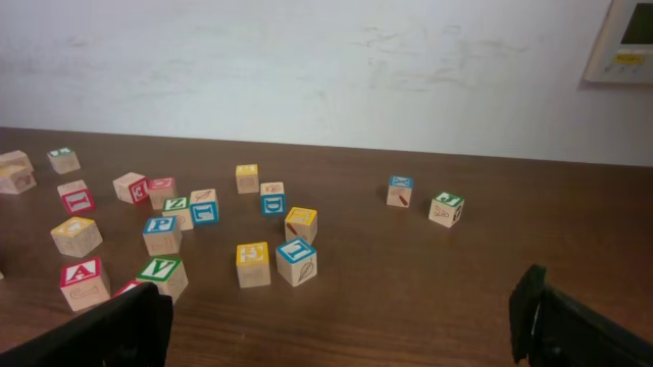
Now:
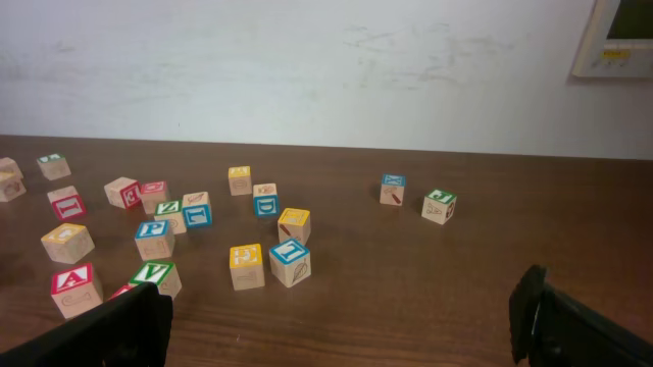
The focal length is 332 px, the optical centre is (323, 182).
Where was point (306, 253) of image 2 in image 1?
[312, 252]
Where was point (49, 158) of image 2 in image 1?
[59, 152]
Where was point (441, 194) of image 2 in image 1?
[448, 197]
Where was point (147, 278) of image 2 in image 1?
[154, 274]
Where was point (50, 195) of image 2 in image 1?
[60, 188]
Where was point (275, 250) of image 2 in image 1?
[282, 249]
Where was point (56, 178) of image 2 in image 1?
[66, 172]
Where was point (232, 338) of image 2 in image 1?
[237, 336]
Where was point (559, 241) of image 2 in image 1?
[568, 247]
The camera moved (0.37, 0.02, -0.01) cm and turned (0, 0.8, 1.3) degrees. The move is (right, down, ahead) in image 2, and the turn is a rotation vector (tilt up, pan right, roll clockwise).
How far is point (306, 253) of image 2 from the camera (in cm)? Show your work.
Match in image 1: (312, 252)
Lens distortion: small
With the camera's turn undone = (312, 252) rotated by (0, -0.8, -1.3) degrees = (309, 252)
Parallax in x = 309 - 306 = 3 px, too small to triangulate
Depth by eye ≈ 32.6 cm
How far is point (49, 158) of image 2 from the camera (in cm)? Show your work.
Match in image 1: (59, 152)
Lens distortion: small
With the camera's turn undone = (59, 152) rotated by (0, -0.8, -1.3) degrees = (51, 158)
Parallax in x = 51 - 49 = 2 px, too small to triangulate
Depth by eye ≈ 52.1 cm
